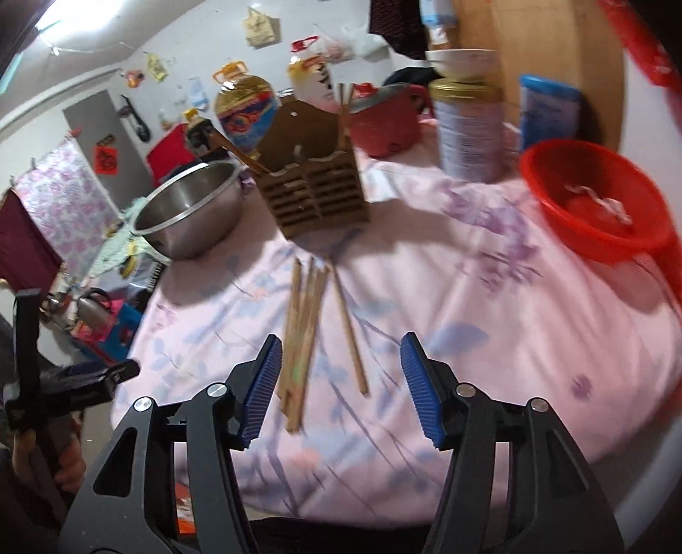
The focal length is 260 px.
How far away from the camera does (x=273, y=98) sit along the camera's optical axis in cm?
56.2

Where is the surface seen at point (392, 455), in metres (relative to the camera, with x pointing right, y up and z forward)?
(0.042, -0.145, 0.175)

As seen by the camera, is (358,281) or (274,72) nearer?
(358,281)

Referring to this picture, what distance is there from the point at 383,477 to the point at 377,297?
0.192 metres

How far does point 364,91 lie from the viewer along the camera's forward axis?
44.6cm

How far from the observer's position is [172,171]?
7.009 feet

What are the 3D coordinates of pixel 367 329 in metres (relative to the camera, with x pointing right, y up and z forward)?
(0.028, -0.056, 0.274)

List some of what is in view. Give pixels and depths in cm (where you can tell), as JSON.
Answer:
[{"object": "red basket", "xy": [597, 203]}, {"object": "brown slatted utensil holder", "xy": [317, 199], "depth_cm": 36.5}, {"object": "pink floral tablecloth", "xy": [491, 307], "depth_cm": 24.5}, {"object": "blue box", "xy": [547, 115]}, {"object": "tin can", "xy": [468, 131], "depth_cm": 33.3}, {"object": "red pot", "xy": [384, 124], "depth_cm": 44.9}]

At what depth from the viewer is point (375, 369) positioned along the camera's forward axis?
0.792ft

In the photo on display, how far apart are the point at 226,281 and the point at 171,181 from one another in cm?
36.7

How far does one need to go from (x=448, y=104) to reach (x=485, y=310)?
0.313 meters

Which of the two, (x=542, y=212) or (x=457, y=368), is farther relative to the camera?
(x=542, y=212)

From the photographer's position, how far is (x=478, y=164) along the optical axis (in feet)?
1.214

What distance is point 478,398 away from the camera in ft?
0.233

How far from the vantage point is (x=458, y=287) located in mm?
274

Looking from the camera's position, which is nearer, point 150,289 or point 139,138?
point 150,289

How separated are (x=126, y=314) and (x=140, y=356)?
110.4 centimetres

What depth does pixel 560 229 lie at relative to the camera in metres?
0.236
